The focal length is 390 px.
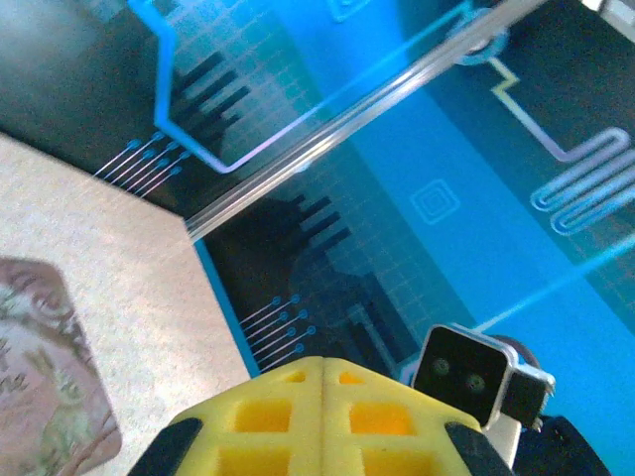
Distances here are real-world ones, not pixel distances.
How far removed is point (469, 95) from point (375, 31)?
9.55 inches

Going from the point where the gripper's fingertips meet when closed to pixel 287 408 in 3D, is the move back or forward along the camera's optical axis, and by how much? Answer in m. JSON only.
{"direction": "back", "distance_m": 0.024}

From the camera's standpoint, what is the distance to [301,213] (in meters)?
0.862

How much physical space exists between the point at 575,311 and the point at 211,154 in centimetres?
72.1

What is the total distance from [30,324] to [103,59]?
1.279ft

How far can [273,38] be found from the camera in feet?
2.037

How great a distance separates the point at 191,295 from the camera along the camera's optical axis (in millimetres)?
715

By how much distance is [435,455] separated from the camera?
2.19 inches

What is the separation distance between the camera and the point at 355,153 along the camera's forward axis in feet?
2.804

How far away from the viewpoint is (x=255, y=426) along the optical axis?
0.072m

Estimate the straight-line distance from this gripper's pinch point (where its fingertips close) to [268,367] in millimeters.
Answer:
744

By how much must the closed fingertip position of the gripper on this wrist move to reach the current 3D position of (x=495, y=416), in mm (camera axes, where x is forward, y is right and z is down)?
(87, 83, 50)

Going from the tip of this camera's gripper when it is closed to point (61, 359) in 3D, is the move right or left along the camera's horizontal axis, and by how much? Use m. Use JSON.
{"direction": "left", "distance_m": 0.202}

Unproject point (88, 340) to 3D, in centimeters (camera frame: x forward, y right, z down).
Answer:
(44.4, -26.5, 12.0)

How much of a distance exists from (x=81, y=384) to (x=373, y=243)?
584 millimetres

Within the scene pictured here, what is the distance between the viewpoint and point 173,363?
554 millimetres

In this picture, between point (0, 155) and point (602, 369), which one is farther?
point (602, 369)

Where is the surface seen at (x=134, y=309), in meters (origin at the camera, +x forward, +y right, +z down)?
(0.547, -0.261, 0.103)

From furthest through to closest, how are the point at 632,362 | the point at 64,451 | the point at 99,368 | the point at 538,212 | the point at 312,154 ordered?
the point at 312,154
the point at 538,212
the point at 632,362
the point at 99,368
the point at 64,451

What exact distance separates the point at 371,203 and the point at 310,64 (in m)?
0.297

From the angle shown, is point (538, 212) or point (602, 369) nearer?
point (602, 369)

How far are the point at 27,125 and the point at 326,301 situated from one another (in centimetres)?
57.5

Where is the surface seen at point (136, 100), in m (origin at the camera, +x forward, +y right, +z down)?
(0.594, -0.280, -0.212)

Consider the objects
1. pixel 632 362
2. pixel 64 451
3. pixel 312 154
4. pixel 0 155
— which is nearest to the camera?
pixel 64 451

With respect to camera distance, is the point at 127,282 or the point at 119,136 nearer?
the point at 127,282

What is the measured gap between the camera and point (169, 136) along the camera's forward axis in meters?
0.683

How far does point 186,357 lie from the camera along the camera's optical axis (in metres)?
0.587
